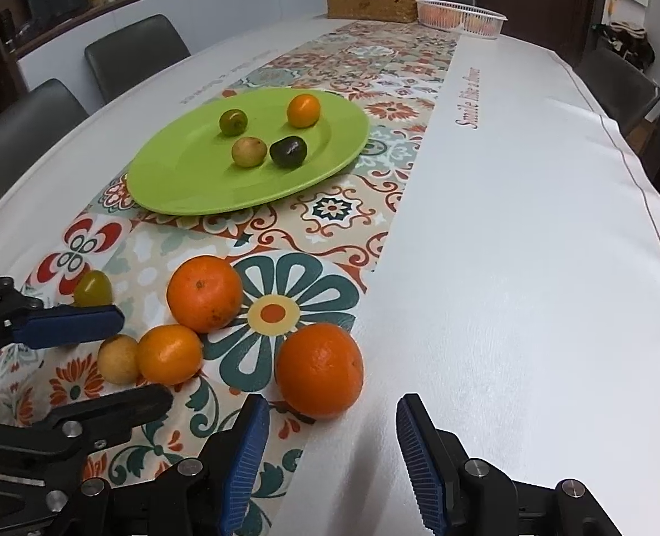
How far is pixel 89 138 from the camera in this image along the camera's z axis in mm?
408

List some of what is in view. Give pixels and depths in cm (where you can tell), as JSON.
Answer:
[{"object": "wicker box", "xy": [373, 5]}, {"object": "white oval table", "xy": [523, 261], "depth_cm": 20.0}, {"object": "white basket", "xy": [462, 19]}]

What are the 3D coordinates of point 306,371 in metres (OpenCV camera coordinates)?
(-0.009, 0.039, 0.126)

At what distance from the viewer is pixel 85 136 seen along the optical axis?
42.3cm

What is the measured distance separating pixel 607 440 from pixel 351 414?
5.68 inches

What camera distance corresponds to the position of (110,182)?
0.30m

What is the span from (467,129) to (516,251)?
0.17 metres

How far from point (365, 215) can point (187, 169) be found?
6.61 inches

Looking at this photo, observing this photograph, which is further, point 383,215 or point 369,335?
point 383,215

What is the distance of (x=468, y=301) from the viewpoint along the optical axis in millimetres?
183

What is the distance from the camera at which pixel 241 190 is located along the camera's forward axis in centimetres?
23.7

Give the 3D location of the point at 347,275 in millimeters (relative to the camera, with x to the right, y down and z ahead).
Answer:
(10, 4, 198)

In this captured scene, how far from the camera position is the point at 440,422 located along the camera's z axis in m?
0.14

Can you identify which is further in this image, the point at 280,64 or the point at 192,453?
the point at 280,64

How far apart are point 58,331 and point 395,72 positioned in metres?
0.50

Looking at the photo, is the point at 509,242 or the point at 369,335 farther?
the point at 509,242

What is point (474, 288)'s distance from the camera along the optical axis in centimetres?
18.8

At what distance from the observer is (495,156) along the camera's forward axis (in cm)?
28.2
